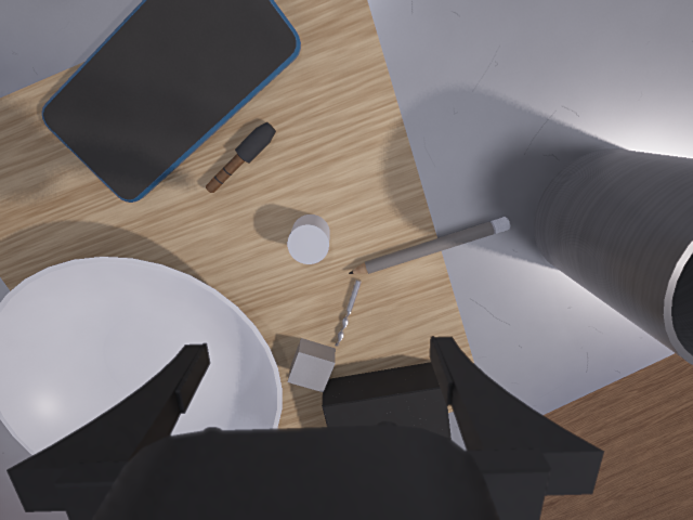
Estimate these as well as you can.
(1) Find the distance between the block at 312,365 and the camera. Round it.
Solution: 27 centimeters
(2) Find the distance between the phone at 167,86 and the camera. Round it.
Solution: 22 centimeters
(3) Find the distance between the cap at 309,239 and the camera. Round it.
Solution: 23 centimeters
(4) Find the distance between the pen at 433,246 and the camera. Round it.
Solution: 26 centimeters
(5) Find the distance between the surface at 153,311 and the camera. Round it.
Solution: 27 centimeters
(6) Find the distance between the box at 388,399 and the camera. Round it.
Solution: 27 centimeters
